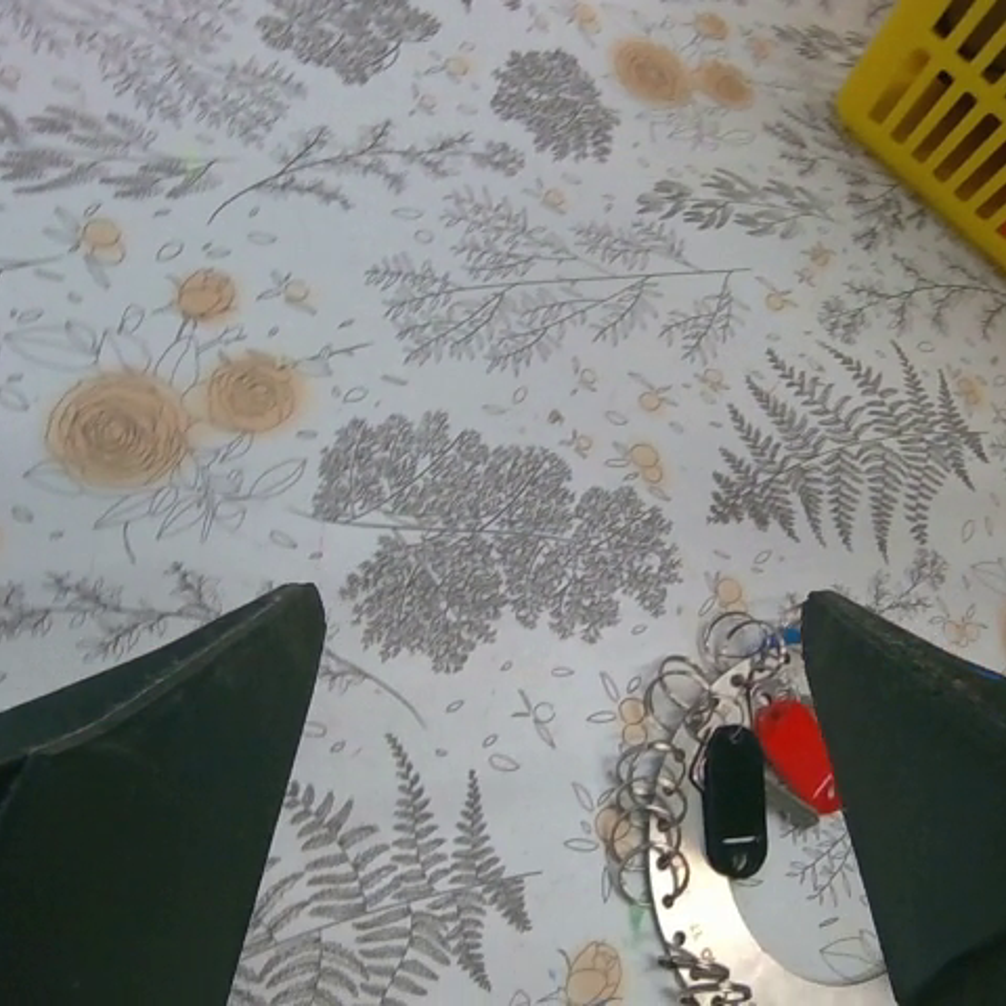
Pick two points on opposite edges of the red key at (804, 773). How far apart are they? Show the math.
Actual size ≈ 4.4 cm
Endpoints: (776, 700), (821, 815)
Size in the image = √((821 - 776)² + (815 - 700)²) = 123 px
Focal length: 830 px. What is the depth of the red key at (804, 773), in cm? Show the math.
Distance from the camera = focal length × actual size / size in the image = 830 × 4.4 / 123 = 29.7 cm
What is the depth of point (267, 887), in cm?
22.5
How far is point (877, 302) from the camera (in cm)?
38.8
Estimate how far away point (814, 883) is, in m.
0.281
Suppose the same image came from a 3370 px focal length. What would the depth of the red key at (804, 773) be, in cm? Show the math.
Distance from the camera = focal length × actual size / size in the image = 3370 × 4.4 / 123 = 120.6 cm
